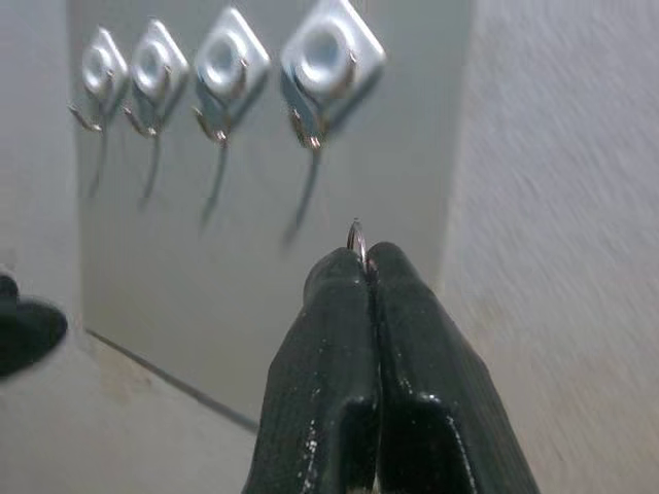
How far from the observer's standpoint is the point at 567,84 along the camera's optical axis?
14.0 centimetres

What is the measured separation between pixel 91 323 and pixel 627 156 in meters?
0.390

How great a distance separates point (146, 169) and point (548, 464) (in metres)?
0.272

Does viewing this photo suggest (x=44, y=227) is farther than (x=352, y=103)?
Yes

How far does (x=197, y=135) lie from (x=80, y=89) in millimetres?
136

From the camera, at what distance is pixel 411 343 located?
62 millimetres

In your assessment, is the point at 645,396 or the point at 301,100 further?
the point at 301,100

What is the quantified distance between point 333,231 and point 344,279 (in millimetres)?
122

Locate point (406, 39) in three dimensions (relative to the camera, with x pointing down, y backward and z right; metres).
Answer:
(-0.080, -0.164, 0.030)

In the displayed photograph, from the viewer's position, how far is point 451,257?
0.559 feet

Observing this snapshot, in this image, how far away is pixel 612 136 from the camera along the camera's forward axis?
0.446 feet

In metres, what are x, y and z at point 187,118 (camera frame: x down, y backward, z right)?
(-0.072, -0.244, -0.083)

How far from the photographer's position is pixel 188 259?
26.5 centimetres

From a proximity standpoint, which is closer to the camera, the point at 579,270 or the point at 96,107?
the point at 579,270

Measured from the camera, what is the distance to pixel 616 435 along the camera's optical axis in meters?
0.149

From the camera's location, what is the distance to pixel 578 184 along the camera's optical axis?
0.469 ft

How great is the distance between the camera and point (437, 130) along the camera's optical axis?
164mm
